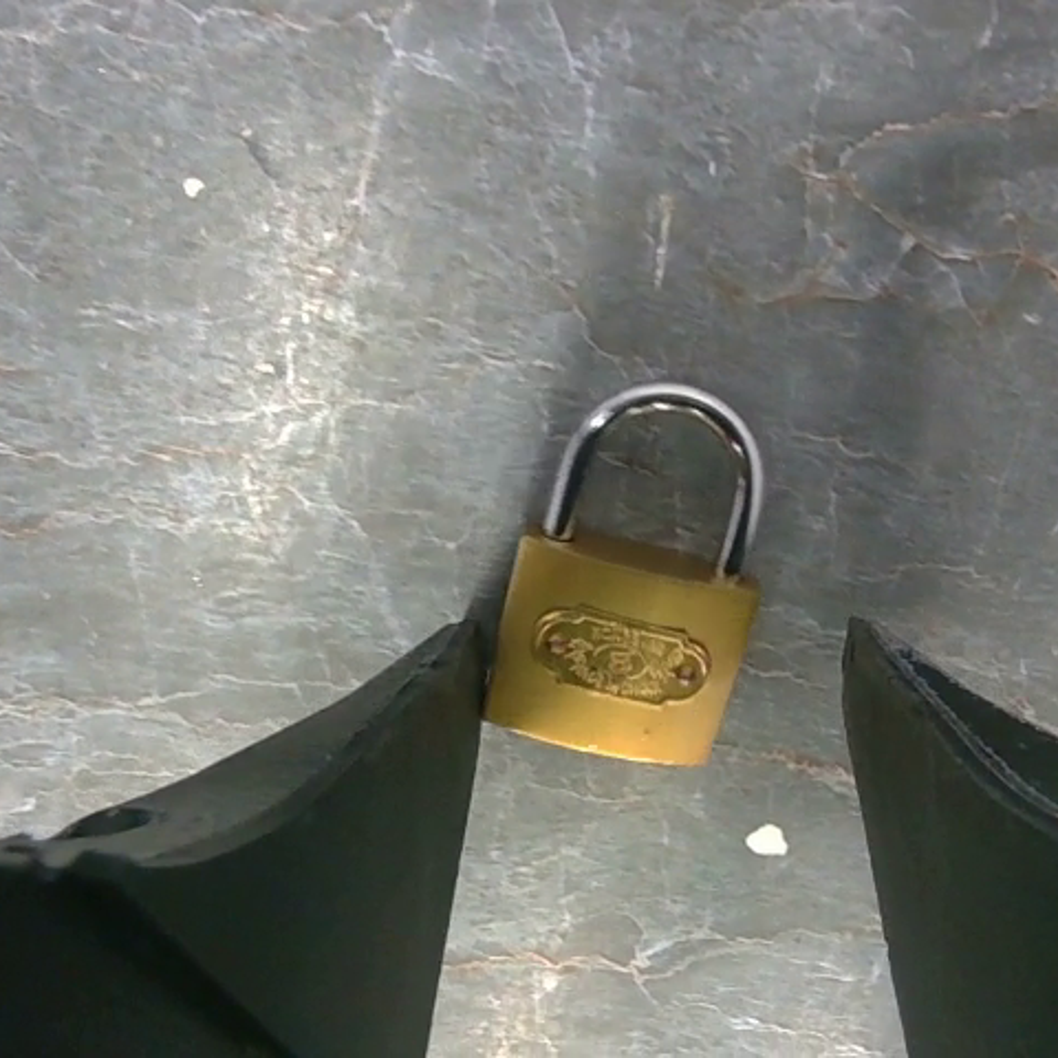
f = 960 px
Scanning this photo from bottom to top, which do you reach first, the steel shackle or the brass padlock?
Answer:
The brass padlock
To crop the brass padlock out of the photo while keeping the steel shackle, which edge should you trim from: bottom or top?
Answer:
Bottom
